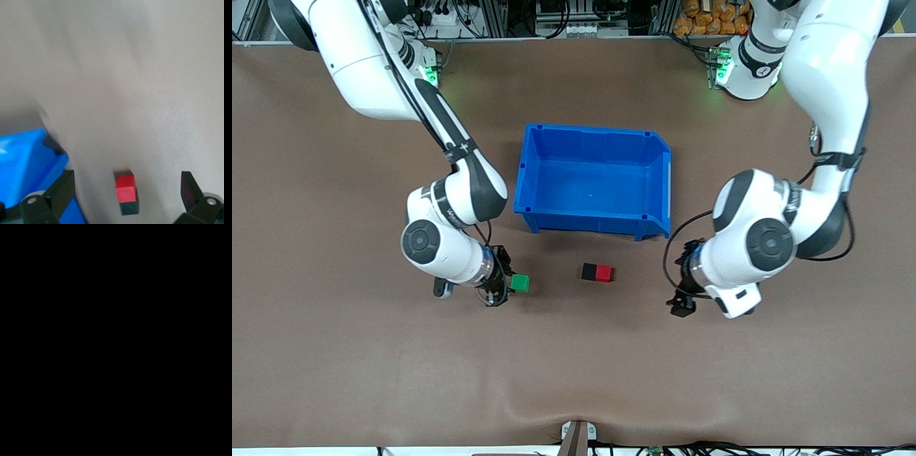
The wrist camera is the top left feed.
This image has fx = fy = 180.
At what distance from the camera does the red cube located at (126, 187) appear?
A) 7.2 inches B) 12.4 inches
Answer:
B
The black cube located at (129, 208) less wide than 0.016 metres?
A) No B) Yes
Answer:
A
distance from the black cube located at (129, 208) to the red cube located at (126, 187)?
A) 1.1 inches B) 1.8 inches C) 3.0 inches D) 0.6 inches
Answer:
B
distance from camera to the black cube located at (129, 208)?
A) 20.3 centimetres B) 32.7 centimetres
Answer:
B
